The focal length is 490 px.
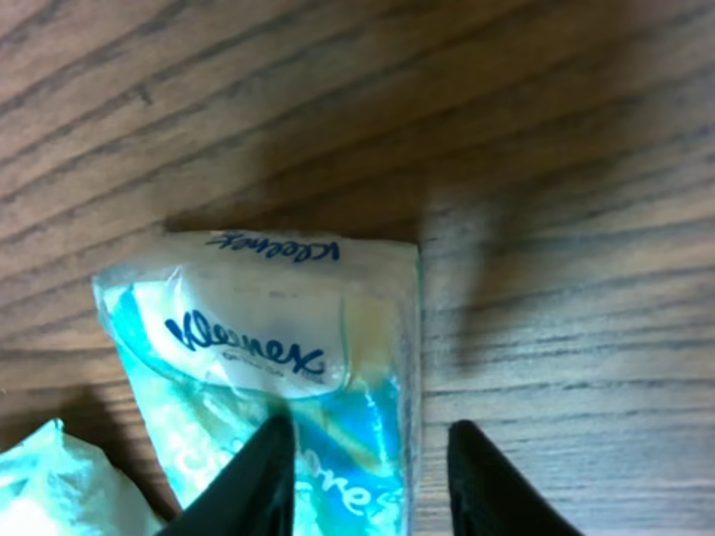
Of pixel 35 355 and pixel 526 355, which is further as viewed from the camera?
pixel 35 355

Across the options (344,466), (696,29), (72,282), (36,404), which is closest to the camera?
(696,29)

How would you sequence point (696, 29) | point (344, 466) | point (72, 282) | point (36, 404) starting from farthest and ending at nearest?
point (36, 404) > point (72, 282) > point (344, 466) > point (696, 29)

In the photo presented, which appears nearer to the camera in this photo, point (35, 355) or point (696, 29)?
point (696, 29)

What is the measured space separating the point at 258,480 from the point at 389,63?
0.217 ft

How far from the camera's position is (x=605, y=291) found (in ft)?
0.285

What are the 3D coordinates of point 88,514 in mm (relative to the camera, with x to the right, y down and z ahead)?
(-67, 62, 125)

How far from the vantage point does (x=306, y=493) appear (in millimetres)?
95

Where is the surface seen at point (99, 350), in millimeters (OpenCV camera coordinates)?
(-65, 21, 125)

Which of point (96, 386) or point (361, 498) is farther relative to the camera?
point (96, 386)

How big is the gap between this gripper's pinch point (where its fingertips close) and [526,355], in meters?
0.034

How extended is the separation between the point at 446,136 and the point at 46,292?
100 millimetres

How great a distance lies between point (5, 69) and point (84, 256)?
39 millimetres

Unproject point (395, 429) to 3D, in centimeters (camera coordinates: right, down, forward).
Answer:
(0.7, 2.8, 8.2)

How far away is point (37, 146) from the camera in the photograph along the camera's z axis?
0.098 meters

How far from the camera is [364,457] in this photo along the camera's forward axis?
85 mm

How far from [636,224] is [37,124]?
0.367 feet

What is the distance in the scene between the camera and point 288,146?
86 millimetres

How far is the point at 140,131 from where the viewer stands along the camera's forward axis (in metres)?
0.091

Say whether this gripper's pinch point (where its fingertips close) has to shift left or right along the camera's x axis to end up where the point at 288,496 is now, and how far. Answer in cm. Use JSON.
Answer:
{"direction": "left", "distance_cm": 1.8}

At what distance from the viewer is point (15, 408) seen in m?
0.145

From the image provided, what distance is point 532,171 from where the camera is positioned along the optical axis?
79 millimetres

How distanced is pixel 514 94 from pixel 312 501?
8.3 cm

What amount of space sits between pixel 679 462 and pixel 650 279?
1.95 inches

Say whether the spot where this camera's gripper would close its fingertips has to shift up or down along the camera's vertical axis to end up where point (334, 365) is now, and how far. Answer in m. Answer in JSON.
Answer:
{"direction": "up", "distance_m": 0.019}

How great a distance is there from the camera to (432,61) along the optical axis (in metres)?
0.074

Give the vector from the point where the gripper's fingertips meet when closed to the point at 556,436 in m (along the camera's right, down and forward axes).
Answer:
(0.040, 0.004, 0.012)
